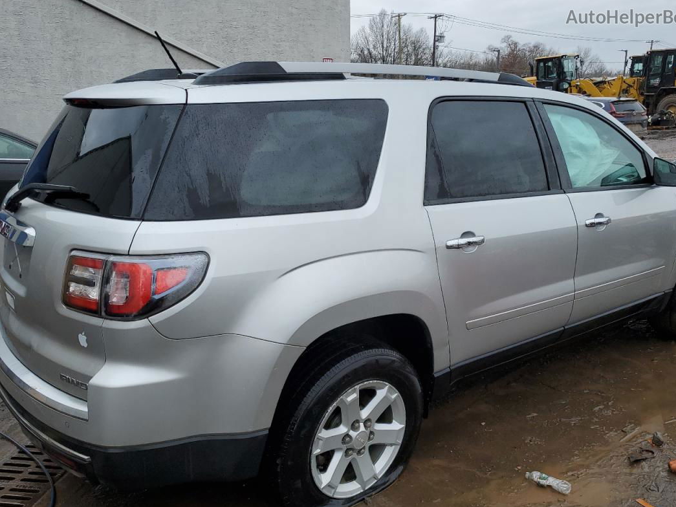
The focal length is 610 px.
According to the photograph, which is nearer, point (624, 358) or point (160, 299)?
point (160, 299)

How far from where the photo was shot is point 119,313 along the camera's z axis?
1.99 m

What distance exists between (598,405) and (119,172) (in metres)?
2.90

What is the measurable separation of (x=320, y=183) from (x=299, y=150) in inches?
5.8

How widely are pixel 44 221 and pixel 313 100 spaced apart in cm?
110

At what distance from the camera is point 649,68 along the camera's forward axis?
2611cm

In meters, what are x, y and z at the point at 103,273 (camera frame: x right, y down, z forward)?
(-0.76, 0.07, 2.00)

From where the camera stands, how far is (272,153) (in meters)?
2.31

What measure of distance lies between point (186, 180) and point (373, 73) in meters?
1.09

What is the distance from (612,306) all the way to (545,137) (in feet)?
3.73

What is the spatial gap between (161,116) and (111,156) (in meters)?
0.24

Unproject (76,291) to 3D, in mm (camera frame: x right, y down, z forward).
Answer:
(-875, 127, 2070)

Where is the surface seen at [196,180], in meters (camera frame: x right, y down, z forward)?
(-0.49, -0.25, 2.14)

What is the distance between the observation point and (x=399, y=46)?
57622mm

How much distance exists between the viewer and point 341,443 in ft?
8.06

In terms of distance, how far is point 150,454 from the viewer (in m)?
2.08

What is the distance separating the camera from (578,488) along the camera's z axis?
272 centimetres

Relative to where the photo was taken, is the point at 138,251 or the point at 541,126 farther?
the point at 541,126

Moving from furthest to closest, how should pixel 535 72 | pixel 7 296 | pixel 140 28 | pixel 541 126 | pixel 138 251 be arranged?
1. pixel 535 72
2. pixel 140 28
3. pixel 541 126
4. pixel 7 296
5. pixel 138 251

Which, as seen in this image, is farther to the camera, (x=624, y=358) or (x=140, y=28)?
(x=140, y=28)

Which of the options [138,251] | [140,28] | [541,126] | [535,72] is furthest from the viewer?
[535,72]

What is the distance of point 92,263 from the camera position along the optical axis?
2.03 m

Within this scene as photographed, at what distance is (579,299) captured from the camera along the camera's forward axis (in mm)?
3338
